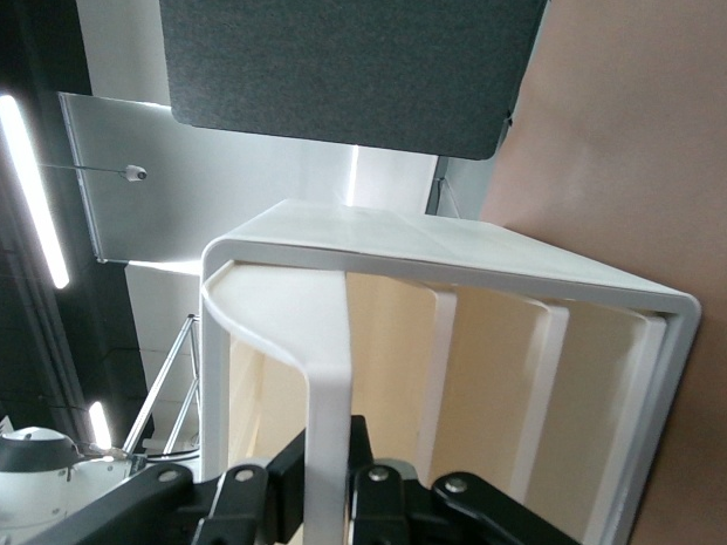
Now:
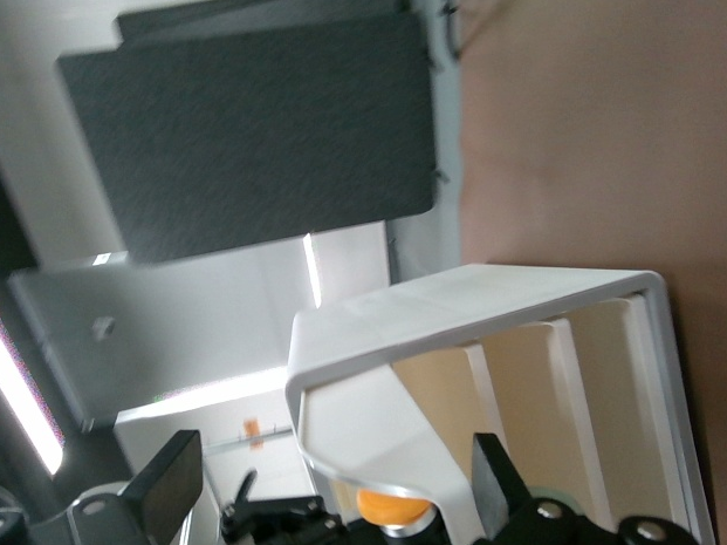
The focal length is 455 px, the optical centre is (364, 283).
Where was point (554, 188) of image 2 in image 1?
[602, 162]
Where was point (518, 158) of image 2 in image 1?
[577, 116]
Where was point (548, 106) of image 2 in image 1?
[636, 57]
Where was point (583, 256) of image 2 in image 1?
[602, 252]
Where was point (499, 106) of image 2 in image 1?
[581, 45]
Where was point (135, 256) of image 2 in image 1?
[178, 110]
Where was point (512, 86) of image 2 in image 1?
[605, 21]
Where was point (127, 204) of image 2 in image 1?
[184, 52]
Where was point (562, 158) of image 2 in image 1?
[625, 129]
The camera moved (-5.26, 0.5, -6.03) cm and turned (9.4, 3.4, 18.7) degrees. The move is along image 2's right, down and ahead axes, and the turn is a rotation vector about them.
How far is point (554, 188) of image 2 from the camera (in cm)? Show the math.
Same point in image 1: (602, 162)
Lens distortion: small
Corrected for the turn = (602, 162) rotated by (-9.4, -3.4, -18.7) degrees = (524, 180)
Shift in x = 524 - 554 = -30 px
Pixels from centre = 524 - 364 = 160 px
Depth = (focal length * move right - pixels from centre * move ahead) / shift = (455 * (-5.26) - 160 * (-6.03)) / (-30) = (-2393.3 - (-964.8)) / (-30) = -1428.5 / (-30) = 47.6 cm
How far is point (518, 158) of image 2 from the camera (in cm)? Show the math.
Same point in image 1: (577, 116)
Lens distortion: small
Corrected for the turn = (577, 116) rotated by (-9.4, -3.4, -18.7) degrees = (487, 148)
Shift in x = 487 - 518 = -31 px
Pixels from centre = 487 - 364 = 123 px
Depth = (focal length * move right - pixels from centre * move ahead) / shift = (455 * (-5.26) - 123 * (-6.03)) / (-31) = (-2393.3 - (-741.69)) / (-31) = -1651.61 / (-31) = 53.3 cm
